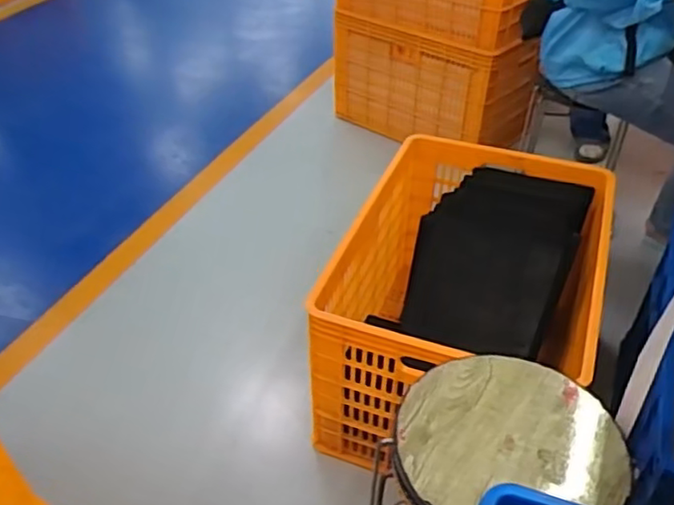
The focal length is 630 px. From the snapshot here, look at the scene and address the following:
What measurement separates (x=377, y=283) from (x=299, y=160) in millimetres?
882

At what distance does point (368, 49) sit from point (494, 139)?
496mm

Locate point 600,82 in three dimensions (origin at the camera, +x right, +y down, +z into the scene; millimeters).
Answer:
(578, -374, 1412)

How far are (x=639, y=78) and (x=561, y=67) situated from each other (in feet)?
0.530

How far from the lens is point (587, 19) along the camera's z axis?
52.94 inches

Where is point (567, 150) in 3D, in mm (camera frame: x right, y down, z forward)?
(759, -336, 2105)

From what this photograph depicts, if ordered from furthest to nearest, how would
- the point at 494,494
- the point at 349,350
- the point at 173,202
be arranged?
the point at 173,202 → the point at 349,350 → the point at 494,494

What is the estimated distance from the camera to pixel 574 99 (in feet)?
4.836

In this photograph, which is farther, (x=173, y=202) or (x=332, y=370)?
(x=173, y=202)

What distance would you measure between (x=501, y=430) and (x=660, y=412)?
0.596 ft

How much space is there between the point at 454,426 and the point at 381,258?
2.147ft

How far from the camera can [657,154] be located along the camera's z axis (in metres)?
1.614

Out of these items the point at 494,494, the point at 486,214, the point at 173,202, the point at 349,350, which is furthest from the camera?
the point at 173,202

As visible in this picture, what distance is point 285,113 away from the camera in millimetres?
2169

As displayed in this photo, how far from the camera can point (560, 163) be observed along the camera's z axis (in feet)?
4.594

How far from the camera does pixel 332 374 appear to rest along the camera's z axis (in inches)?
43.60

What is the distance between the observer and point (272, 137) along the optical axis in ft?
7.004

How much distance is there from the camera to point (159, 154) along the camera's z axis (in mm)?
2099

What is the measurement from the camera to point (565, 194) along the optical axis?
4.126ft

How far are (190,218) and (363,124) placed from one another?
2.282 ft

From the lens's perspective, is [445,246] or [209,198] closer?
[445,246]

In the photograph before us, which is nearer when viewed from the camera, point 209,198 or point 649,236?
point 649,236

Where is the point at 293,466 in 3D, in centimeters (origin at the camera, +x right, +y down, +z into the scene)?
(-11.0, 54.1, 155.6)
